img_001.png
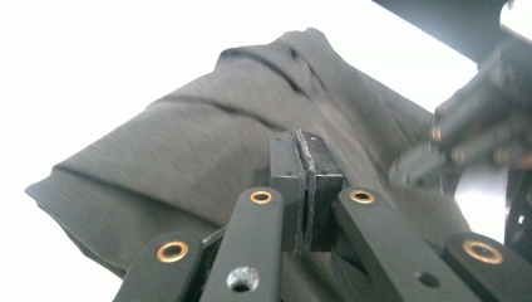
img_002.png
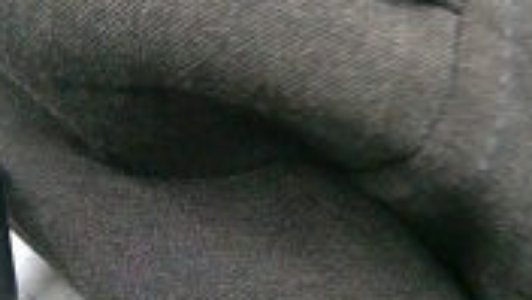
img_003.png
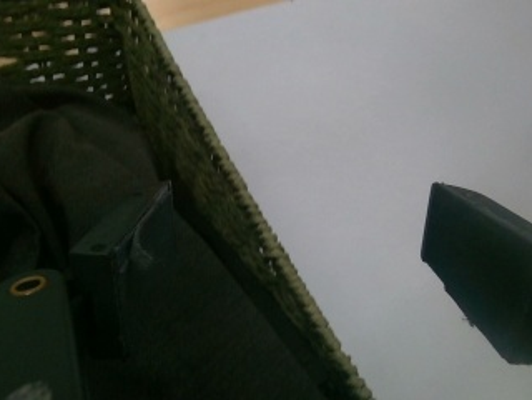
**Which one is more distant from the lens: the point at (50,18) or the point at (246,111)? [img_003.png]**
point at (246,111)

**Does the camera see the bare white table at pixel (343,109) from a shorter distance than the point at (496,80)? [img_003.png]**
Yes.

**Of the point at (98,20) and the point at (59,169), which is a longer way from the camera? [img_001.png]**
point at (98,20)

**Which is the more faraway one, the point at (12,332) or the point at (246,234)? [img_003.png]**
point at (246,234)

